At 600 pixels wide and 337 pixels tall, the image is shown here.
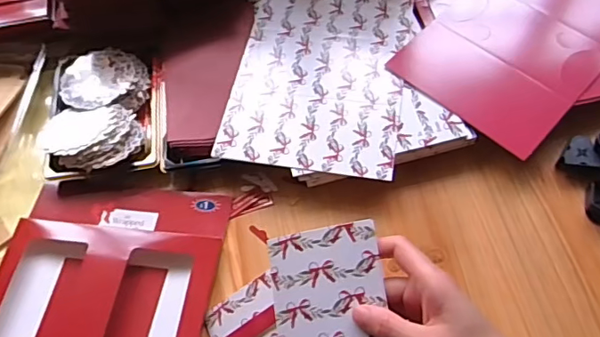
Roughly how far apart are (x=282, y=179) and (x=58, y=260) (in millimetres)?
223

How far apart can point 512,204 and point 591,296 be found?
108 mm

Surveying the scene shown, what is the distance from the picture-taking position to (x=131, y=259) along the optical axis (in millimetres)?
473

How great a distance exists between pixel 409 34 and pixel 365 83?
84 mm

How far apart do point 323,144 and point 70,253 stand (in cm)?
25.7

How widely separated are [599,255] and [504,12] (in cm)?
28.9

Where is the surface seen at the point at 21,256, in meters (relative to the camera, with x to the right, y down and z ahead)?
(-0.254, 0.081, 0.480)

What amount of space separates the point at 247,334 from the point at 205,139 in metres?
0.20

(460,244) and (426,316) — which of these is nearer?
(426,316)

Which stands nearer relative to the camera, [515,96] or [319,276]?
[319,276]

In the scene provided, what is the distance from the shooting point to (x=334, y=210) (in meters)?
0.49

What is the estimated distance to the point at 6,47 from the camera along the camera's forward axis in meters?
0.61

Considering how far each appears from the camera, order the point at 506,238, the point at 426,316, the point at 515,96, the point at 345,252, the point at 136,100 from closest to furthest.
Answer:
the point at 426,316 → the point at 345,252 → the point at 506,238 → the point at 515,96 → the point at 136,100

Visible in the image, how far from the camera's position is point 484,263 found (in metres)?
0.46

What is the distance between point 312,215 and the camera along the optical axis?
0.49 meters

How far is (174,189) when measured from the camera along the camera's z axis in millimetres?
528

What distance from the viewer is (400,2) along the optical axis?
593mm

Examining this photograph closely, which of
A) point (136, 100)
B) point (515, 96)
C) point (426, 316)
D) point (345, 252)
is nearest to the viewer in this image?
point (426, 316)

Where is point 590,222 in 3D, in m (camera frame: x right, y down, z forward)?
(0.275, 0.051, 0.466)

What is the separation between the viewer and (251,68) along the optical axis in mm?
557

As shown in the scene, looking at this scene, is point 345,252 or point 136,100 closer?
point 345,252

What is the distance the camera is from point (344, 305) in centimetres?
36.8

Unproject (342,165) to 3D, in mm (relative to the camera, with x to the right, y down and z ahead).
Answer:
(41, -2, 485)
